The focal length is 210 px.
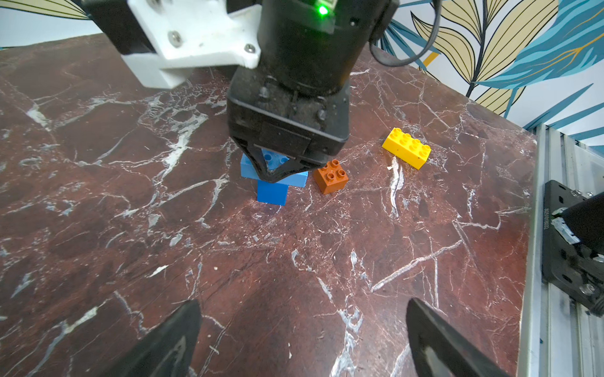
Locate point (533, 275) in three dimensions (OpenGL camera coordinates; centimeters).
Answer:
(27.8, -10.1, -25.4)

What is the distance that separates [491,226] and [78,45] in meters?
0.67

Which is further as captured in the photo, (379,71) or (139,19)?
(379,71)

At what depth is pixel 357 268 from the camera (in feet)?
0.72

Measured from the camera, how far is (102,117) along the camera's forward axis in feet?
0.87

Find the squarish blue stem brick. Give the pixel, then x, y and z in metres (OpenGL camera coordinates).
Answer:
(272,194), at (-0.031, -0.008, -0.229)

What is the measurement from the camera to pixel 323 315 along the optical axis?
19.1 cm

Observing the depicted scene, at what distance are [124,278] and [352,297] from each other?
20.2cm

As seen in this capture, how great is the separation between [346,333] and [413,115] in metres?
0.38

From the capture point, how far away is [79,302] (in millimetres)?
164

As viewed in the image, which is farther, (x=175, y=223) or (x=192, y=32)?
(x=175, y=223)

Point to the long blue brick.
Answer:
(296, 180)

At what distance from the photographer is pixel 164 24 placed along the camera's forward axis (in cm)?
11.0

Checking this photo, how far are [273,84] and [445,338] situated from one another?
12.7cm

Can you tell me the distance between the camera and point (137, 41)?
0.373 feet

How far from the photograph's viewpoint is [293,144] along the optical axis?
0.12 m

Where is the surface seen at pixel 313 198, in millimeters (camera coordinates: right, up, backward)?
(15, -14, -259)

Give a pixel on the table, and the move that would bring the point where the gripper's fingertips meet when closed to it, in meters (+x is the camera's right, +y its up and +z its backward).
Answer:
[294, 260], offset (-0.007, -0.019, -0.117)

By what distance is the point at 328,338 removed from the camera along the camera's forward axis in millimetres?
182

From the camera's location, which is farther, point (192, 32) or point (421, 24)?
point (421, 24)
